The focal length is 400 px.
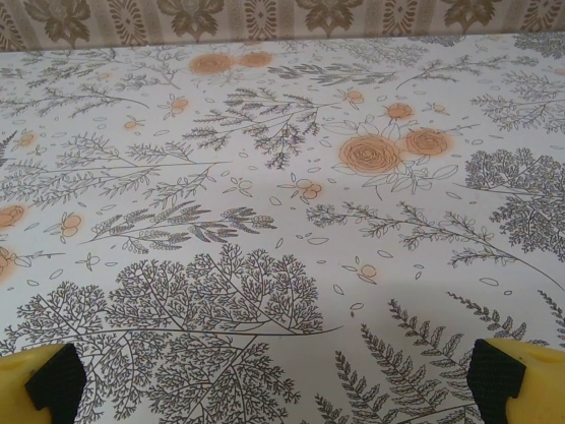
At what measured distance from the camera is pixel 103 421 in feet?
0.529

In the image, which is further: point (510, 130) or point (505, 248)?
point (510, 130)

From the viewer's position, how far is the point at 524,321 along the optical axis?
184 mm

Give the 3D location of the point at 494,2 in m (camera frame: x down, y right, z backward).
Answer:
(-0.208, 0.210, -0.393)

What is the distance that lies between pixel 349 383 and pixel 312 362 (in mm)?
18

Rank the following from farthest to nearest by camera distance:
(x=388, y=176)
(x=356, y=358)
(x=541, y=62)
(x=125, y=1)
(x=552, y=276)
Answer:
(x=125, y=1)
(x=541, y=62)
(x=388, y=176)
(x=552, y=276)
(x=356, y=358)

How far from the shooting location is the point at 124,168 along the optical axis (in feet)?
0.875

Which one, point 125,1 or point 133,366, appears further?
point 125,1

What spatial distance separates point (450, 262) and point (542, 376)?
140 mm

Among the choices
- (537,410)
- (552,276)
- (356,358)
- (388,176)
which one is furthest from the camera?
(388,176)

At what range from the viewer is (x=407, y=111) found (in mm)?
297

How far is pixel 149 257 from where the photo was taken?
0.708 ft

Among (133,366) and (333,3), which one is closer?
(133,366)

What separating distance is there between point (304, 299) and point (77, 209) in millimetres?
152

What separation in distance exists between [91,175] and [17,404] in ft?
0.715

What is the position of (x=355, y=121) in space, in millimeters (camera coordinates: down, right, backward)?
(-66, 53, -291)

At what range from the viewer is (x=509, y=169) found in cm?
25.2

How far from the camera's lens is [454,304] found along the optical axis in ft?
0.628

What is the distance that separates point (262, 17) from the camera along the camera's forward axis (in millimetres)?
408

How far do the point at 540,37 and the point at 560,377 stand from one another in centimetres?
39.8

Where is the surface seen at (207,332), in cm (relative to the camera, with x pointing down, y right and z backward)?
(5.7, -3.5, -18.6)

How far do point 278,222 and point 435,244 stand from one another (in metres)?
0.087

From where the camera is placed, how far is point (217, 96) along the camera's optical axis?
322 mm
